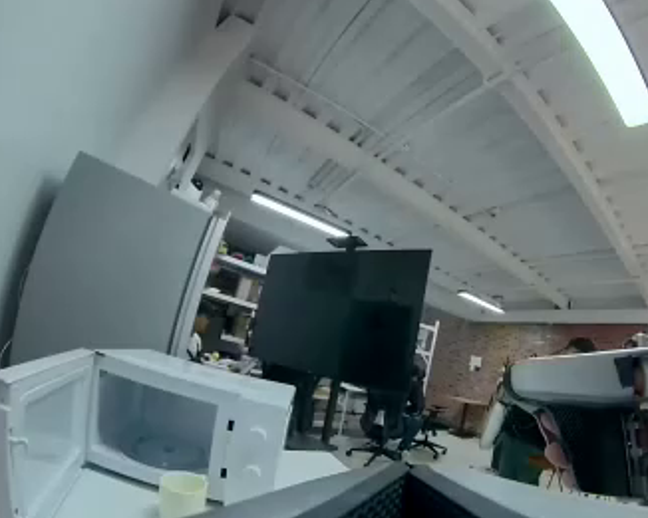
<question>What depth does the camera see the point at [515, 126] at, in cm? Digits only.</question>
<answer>190.0</answer>
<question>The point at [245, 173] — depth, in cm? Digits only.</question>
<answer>421.3</answer>
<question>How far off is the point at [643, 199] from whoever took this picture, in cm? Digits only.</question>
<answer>164.2</answer>
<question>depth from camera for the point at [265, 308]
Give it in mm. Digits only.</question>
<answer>2061</answer>
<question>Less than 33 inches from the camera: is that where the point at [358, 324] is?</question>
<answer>No</answer>
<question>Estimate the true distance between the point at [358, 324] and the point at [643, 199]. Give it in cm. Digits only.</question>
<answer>268.2</answer>
